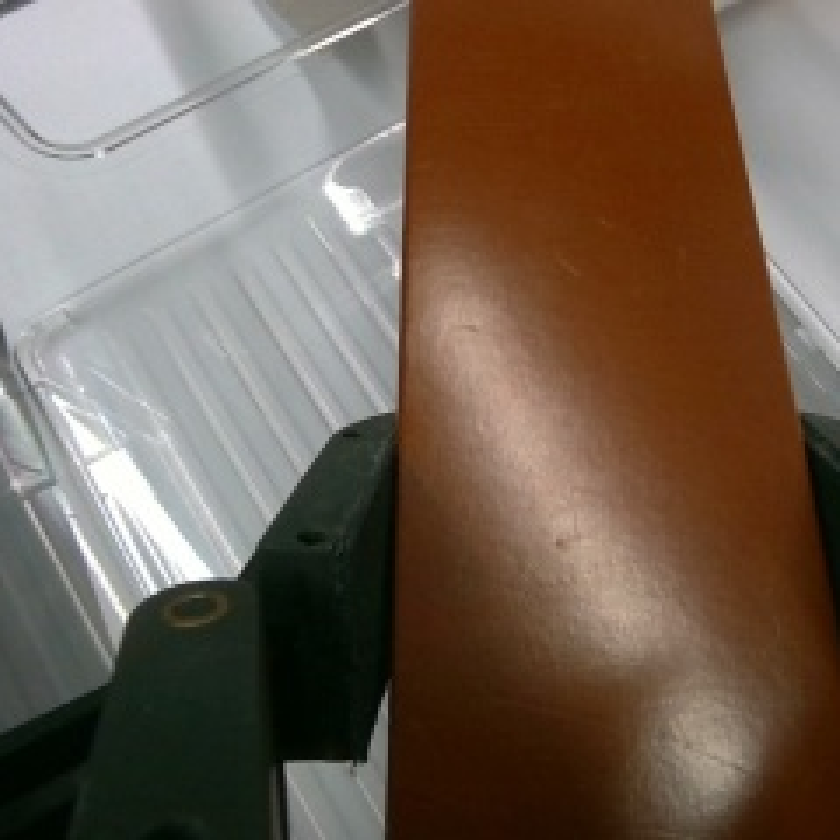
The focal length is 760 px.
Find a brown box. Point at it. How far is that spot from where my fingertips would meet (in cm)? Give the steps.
Where the fingertips would meet: at (590, 478), depth: about 11.2 cm
Brown box: at (596, 460), depth: about 8.8 cm
Forward = object depth - fingertip depth = 8.8 - 11.2 = -2.4 cm
Right of the fingertips: about -0.1 cm
Down from the fingertips: about -0.4 cm
Distance = sqrt(forward^2 + right^2 + down^2) = sqrt((-2.4)^2 + (-0.1)^2 + (-0.4)^2) = 2.4 cm
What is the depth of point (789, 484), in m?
0.086
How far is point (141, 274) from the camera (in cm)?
16.8
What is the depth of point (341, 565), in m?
0.067
